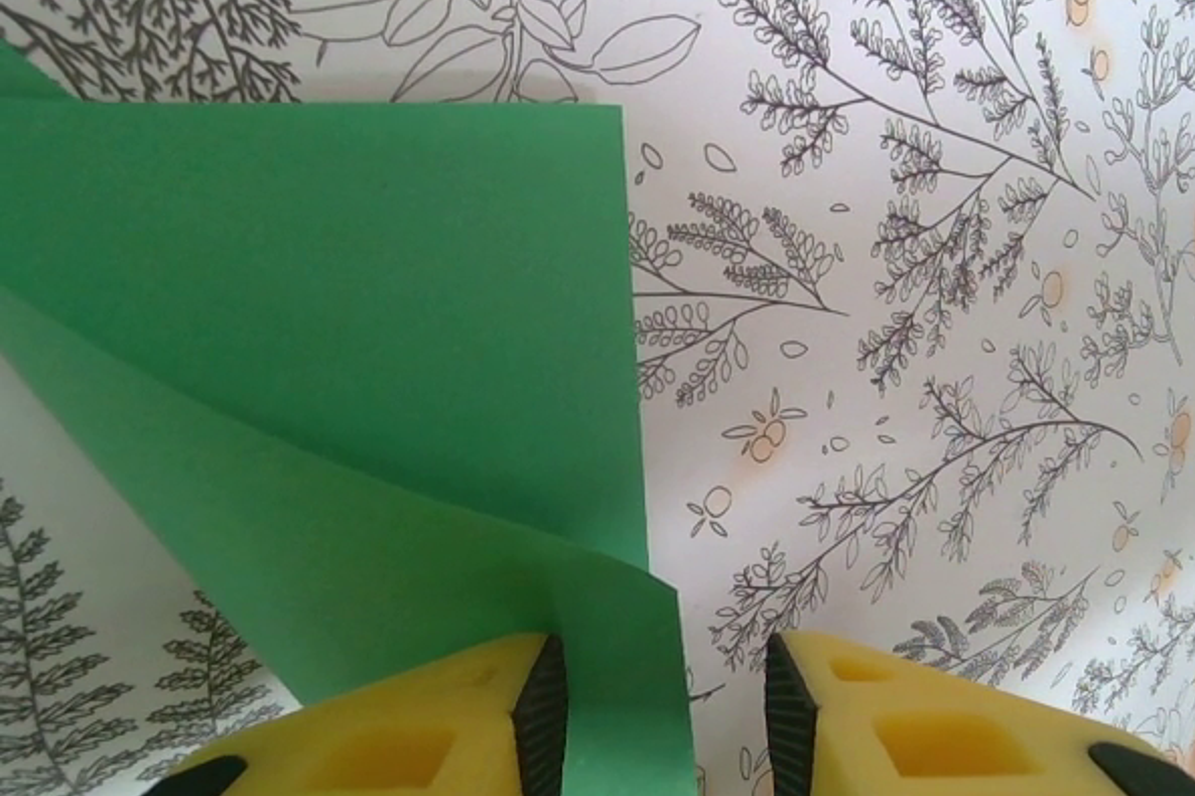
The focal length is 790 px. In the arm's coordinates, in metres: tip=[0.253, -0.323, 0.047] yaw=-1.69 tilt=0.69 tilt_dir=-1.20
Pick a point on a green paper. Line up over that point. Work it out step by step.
Green paper: pixel (387, 285)
Where the gripper would land: (632, 642)
Gap right in the picture: about -0.024 m
Gap up in the picture: about 0.046 m
Picture right, in the arm's axes = (cos(yaw), sin(yaw)) = (cos(-1.69), sin(-1.69)) = (-0.119, -0.993)
Picture up, in the arm's axes = (-sin(yaw), cos(yaw)) = (0.993, -0.119)
Move = gap right * picture right + gap up * picture up = -0.024 * (-0.119, -0.993) + 0.046 * (0.993, -0.119) = (0.049, 0.018) m
Goal = tip + move = (0.253, -0.323) + (0.049, 0.018) = (0.302, -0.305) m
Distance to move = sqrt(0.049^2 + 0.018^2) = 0.052 m
Lined up to begin with (within 0.02 m)? 0.052 >= 0.02, so no
